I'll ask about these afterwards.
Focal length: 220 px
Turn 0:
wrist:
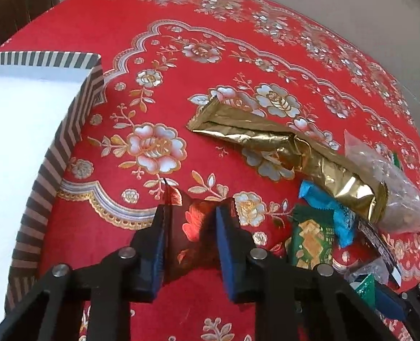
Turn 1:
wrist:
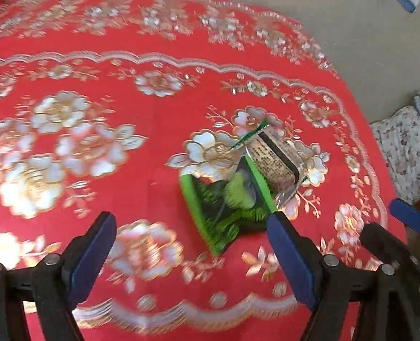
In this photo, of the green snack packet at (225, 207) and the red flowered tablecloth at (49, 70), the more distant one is the red flowered tablecloth.
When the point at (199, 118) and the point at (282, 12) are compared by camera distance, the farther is the point at (282, 12).
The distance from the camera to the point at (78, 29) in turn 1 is 23.3cm.
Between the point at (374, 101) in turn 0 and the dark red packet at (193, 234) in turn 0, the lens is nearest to the dark red packet at (193, 234) in turn 0.
